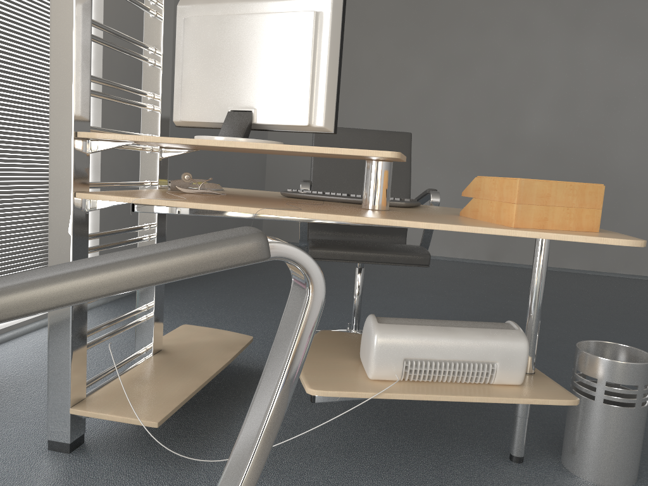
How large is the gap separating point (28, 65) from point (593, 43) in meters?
4.91

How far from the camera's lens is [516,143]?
556 centimetres

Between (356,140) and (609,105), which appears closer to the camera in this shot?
(356,140)

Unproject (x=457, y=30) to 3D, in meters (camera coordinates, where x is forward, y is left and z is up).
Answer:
(5.55, -1.32, 2.11)

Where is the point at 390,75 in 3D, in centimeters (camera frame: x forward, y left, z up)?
(572, -67, 171)

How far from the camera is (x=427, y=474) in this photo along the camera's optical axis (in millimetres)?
1595

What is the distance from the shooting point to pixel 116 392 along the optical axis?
1.67 m

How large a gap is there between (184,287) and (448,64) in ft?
11.6

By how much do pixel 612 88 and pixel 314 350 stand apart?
193 inches

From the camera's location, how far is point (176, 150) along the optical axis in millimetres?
1904

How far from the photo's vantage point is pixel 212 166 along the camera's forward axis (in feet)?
15.1

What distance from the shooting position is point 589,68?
536 cm

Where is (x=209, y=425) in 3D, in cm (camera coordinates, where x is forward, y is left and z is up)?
(180, 37, -58)

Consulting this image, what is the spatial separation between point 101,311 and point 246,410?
1.44 m

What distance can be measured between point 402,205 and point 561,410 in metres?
1.04

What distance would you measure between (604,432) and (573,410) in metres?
0.10

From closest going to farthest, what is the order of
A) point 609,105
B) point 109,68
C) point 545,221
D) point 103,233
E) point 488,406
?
point 545,221 → point 103,233 → point 488,406 → point 109,68 → point 609,105

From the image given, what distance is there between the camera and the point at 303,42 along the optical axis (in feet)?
4.79

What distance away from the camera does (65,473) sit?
1.47 metres

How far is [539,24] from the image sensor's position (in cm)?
540

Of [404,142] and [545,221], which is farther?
[404,142]

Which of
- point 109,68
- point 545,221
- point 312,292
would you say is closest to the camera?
point 312,292
